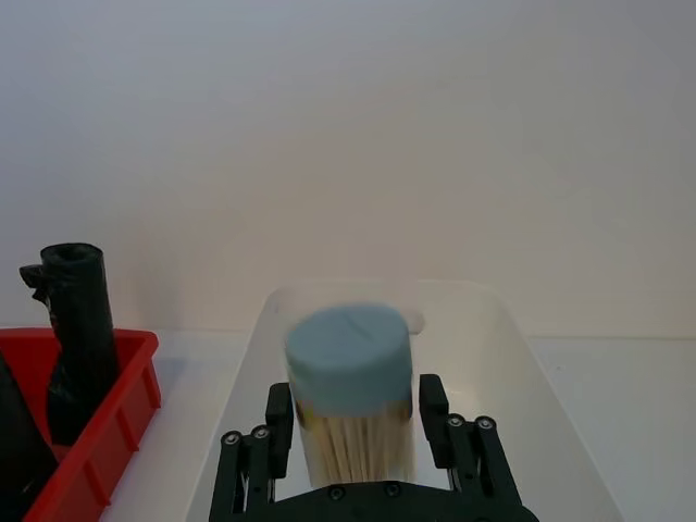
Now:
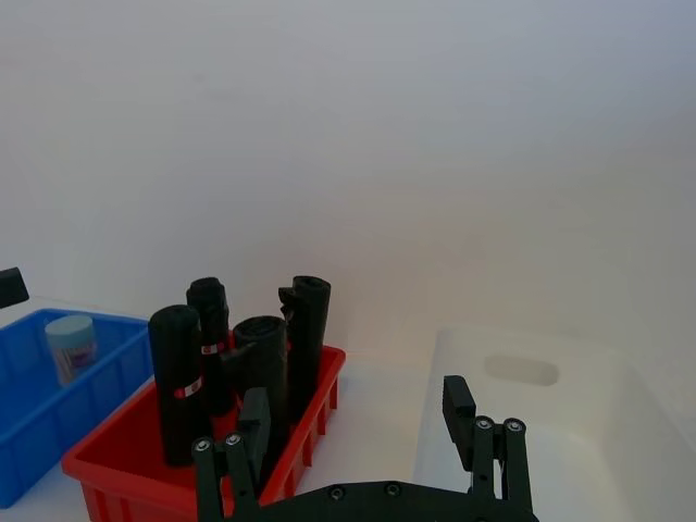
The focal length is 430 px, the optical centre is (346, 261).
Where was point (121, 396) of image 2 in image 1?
out of view
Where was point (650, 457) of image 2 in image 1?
[522, 412]
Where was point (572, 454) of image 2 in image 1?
hidden
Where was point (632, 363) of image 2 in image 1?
[501, 299]
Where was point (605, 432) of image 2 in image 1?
[478, 379]
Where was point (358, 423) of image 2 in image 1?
[189, 420]
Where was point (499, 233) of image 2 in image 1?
[340, 153]
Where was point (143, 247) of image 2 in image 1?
out of view
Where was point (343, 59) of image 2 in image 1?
out of view
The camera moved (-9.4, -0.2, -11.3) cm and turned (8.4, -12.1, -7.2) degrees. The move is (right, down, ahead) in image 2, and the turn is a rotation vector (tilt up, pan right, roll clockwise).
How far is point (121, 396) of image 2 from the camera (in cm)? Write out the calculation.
Match in image 1: out of view, so can't triangulate
Depth ≈ 50.3 cm
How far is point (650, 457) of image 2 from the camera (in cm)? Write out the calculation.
Match in image 1: (522, 412)
Lens distortion: small
Without the rotation = (522, 412) rotated by (-8.4, 12.1, 7.2) degrees = (629, 544)
Parallax in y = 544 - 457 = 87 px
Pixels from centre = 544 - 261 = 283 px
Depth = (focal length × move down - pixels from centre × move ahead) / parallax = (430 × (-0.2) - 283 × (-11.3)) / 87 = (-86 - (-3197.9)) / 87 = 3111.9 / 87 = 35.8 cm
